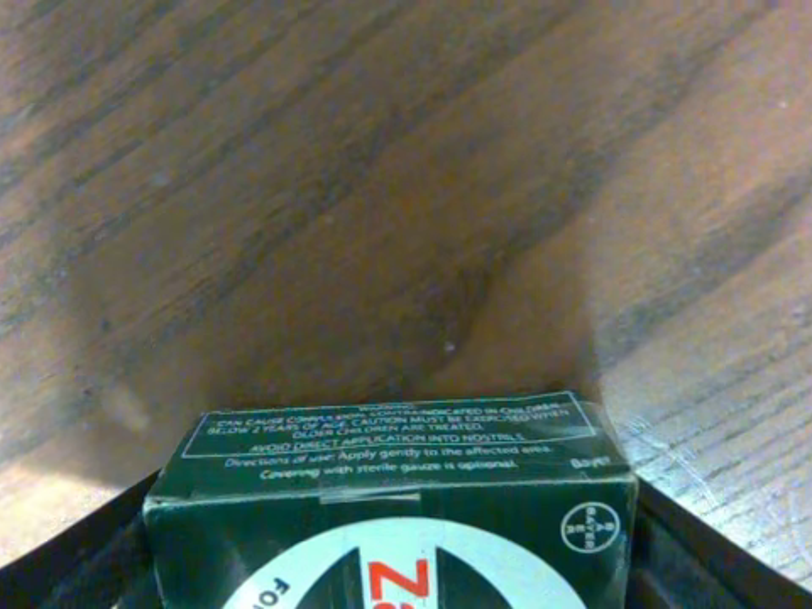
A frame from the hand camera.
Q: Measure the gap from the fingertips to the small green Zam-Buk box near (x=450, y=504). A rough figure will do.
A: Roughly 1 inch
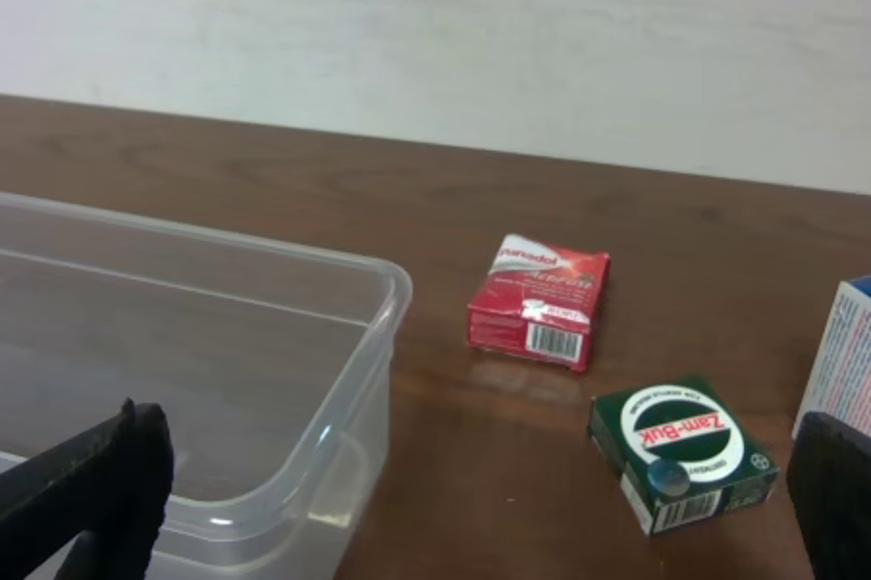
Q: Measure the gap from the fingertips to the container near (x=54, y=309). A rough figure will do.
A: Roughly 13 inches
